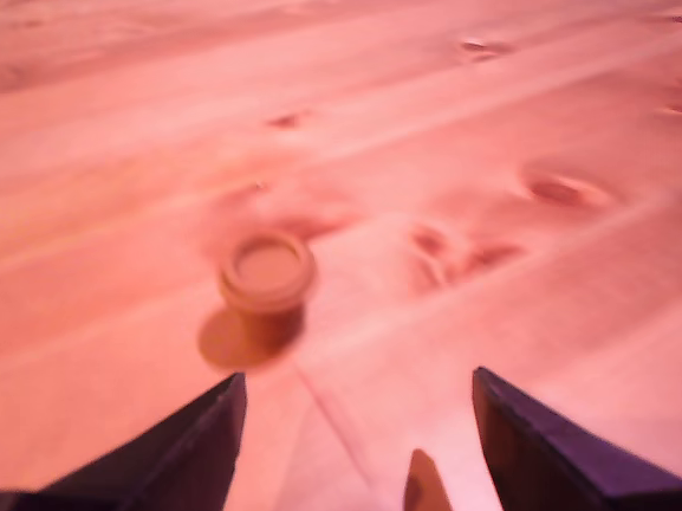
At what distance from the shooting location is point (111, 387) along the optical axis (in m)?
0.166

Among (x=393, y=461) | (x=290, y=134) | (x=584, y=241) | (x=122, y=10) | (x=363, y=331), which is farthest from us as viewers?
(x=122, y=10)

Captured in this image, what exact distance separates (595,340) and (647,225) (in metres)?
0.072

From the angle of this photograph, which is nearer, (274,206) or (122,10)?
(274,206)

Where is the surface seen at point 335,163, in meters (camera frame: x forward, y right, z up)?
(0.254, -0.003, 0.043)

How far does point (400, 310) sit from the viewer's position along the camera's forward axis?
18.9 cm

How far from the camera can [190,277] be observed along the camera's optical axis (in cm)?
20.0

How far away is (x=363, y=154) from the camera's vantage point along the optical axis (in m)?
0.260

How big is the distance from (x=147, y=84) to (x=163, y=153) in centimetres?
7.3

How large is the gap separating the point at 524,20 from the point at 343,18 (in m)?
0.126

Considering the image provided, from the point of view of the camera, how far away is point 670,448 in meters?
0.153

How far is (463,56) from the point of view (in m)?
0.337

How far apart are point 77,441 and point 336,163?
0.159 metres

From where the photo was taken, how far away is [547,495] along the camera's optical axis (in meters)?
0.088

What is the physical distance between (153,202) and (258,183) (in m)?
0.046

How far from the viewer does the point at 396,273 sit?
0.663 ft

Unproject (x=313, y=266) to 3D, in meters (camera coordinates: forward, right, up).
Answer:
(0.162, -0.008, -0.003)

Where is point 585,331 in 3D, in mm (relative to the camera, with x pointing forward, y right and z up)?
(184, 84, -26)

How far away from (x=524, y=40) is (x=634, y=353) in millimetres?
248

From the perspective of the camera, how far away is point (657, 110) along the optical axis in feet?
0.956

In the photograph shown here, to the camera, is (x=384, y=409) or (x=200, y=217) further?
(x=200, y=217)

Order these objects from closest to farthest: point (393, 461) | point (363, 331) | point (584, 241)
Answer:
point (393, 461) < point (363, 331) < point (584, 241)

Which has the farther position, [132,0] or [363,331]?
[132,0]
